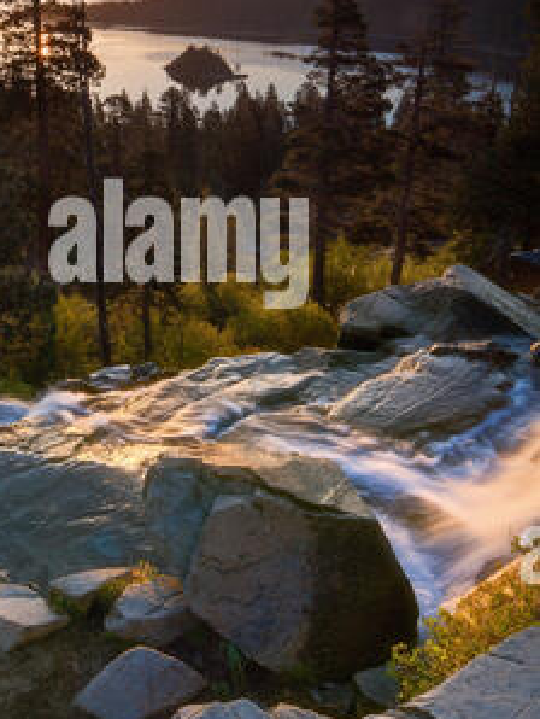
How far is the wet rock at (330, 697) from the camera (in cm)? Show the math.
Edges: (310, 695), (354, 695)
Real size ≈ 33.5 cm
Apparent size = 354 - 310 = 44 px
Focal length ≈ 700 px
Distance from the camera = focal length × real size / apparent size = 700 × 33.5 / 44 = 533.0 cm
